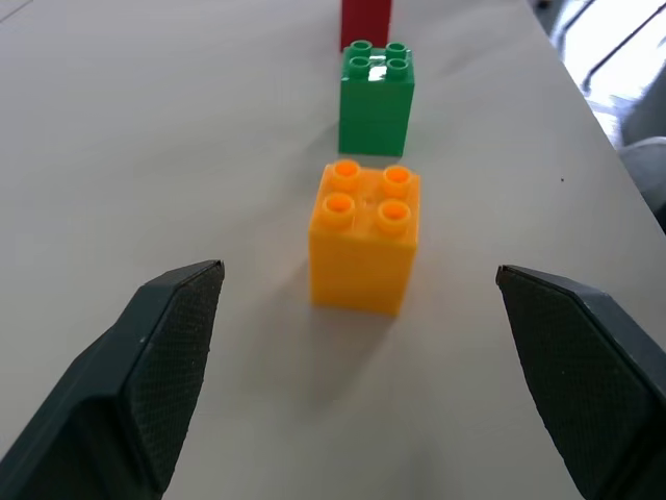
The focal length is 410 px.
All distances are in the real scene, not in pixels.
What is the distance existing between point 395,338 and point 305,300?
3.9cm

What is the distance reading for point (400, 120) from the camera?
0.703 ft

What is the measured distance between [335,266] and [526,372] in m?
0.074

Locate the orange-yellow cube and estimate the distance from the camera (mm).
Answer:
(364,249), 138 mm

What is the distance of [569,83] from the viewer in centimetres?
27.7

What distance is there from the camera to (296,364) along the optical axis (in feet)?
0.489

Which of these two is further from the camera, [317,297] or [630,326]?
[317,297]

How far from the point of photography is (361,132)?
0.731 feet

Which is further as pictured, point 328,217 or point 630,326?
point 328,217

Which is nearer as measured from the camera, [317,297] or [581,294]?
[581,294]

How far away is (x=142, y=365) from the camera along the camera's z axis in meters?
0.060

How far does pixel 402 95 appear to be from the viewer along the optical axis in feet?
0.671

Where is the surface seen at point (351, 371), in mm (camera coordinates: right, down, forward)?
(7, 43, 147)

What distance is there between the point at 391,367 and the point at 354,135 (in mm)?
132

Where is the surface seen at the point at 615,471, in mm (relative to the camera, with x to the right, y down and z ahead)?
(44, 34, 63)

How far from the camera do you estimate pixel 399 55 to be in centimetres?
20.9

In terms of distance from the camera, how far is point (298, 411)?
13.6 centimetres

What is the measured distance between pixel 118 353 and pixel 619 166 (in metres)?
0.257
